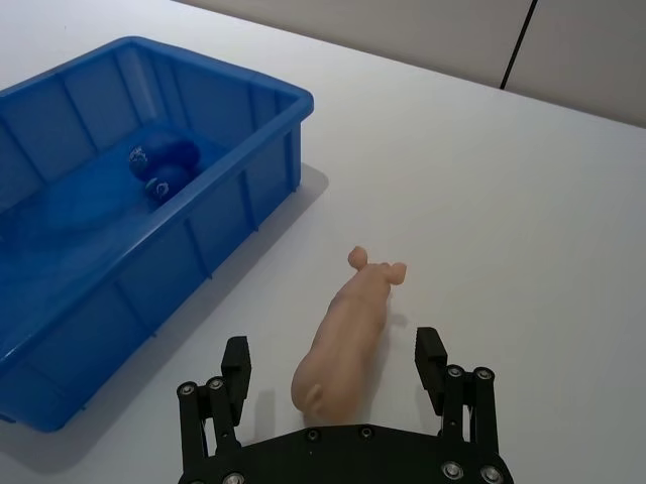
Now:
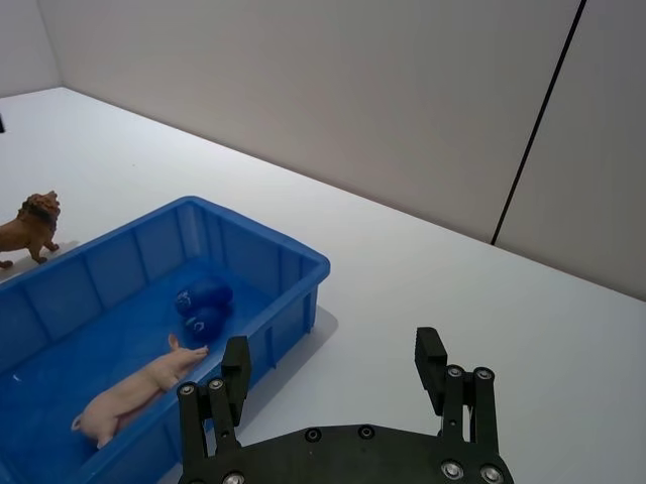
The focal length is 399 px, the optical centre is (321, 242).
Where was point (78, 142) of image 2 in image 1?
out of view
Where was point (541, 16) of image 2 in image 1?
out of view
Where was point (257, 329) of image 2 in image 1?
[227, 170]
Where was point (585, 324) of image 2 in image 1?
[611, 163]
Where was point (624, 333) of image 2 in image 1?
out of view
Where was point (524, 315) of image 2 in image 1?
[541, 158]
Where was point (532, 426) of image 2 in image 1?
[556, 268]
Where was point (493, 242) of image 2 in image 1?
[502, 86]
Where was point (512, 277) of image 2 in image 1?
[525, 122]
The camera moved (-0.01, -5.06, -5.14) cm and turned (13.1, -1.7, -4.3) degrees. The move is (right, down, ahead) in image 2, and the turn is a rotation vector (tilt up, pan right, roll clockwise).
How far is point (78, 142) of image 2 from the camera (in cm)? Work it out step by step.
In image 1: out of view, so can't triangulate
Estimated depth ≈ 65.6 cm
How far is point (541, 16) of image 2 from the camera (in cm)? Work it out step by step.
In image 1: out of view, so can't triangulate
Estimated depth ≈ 35.7 cm
